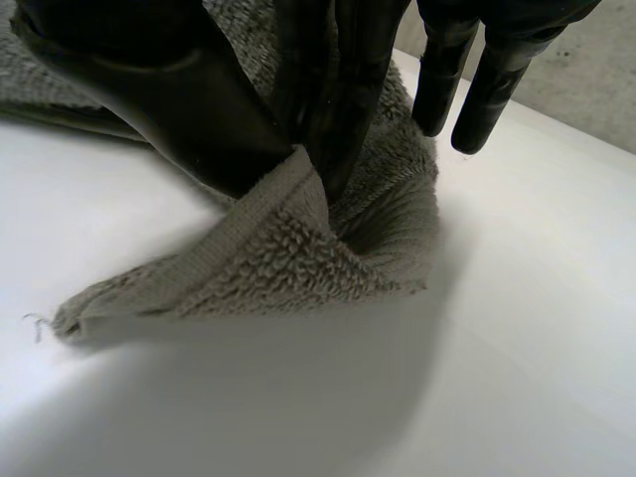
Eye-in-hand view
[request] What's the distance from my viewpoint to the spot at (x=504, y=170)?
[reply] 38.2 centimetres.
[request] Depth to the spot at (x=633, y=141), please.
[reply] 51.2 centimetres.
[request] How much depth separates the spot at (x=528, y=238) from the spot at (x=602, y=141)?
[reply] 21.0 centimetres.
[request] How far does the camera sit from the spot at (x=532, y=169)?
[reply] 40.1 centimetres.
